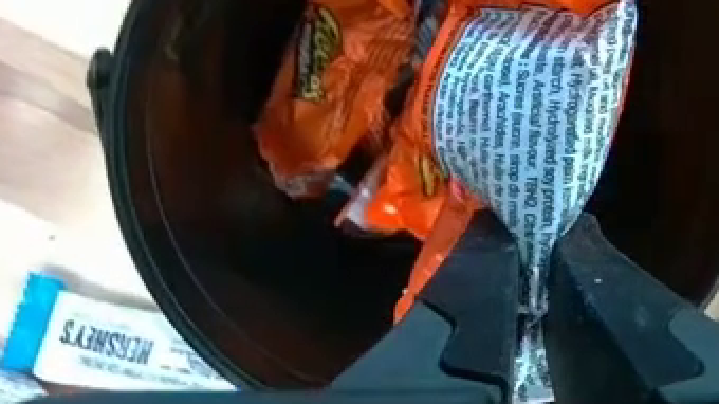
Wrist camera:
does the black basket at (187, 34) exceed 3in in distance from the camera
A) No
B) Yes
B)
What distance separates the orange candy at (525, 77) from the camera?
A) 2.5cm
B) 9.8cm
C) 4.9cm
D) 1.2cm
B)
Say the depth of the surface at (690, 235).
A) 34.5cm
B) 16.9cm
B)
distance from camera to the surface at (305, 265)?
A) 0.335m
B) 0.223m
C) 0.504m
B)
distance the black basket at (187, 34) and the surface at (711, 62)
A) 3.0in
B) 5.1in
B)
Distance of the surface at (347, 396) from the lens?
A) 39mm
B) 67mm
A)
